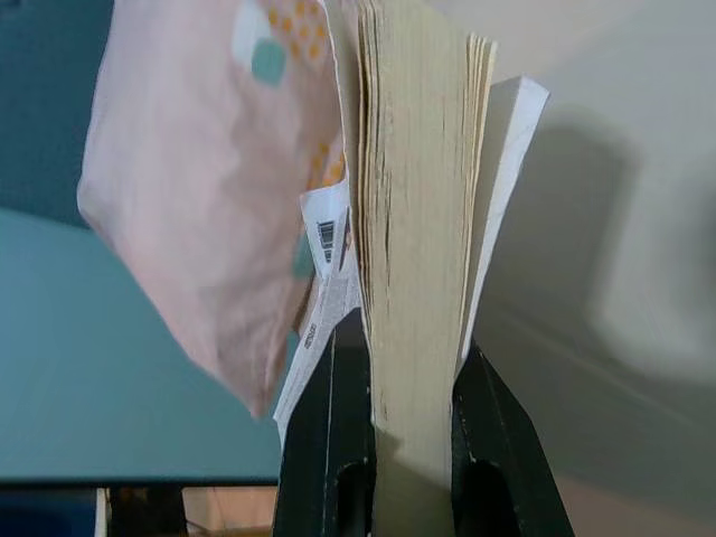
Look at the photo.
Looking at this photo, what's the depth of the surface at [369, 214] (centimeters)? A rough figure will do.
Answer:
7 cm
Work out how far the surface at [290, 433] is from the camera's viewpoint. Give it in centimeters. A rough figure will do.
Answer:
7 cm
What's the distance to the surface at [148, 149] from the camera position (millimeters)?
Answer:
307 mm
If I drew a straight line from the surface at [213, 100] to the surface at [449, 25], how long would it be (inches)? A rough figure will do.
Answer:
10 in
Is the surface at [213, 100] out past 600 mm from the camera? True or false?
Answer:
False
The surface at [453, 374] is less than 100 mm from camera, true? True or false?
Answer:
True
